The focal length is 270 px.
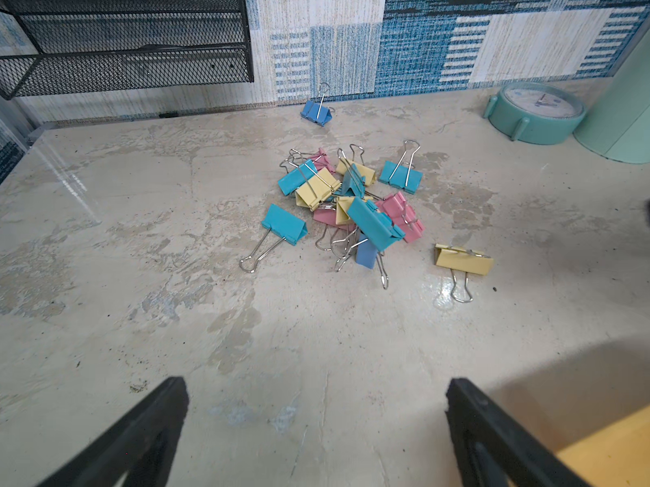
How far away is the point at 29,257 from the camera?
29.0 centimetres

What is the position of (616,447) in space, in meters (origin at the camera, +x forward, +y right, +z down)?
(0.200, 0.205, 0.134)

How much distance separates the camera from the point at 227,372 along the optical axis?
227mm

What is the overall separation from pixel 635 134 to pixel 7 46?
2.864ft

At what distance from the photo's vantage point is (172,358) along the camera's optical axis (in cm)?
23.2

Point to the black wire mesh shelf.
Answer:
[112,71]

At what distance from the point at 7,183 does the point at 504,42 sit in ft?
2.766

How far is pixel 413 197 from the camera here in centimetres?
35.0

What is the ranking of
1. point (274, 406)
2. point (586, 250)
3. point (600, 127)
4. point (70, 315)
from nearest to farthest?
point (274, 406), point (70, 315), point (586, 250), point (600, 127)

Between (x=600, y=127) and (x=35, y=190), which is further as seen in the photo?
(x=600, y=127)

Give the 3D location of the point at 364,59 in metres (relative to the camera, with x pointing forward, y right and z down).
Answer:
(0.491, 0.071, -0.315)

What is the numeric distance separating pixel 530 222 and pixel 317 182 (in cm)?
25.7

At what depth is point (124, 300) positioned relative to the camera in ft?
0.860

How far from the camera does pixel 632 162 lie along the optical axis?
1.297 ft

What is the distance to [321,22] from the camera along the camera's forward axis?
43.8 cm

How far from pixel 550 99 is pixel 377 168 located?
1.050ft

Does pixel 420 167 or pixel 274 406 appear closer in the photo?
pixel 274 406

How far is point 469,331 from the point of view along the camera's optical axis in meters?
0.250
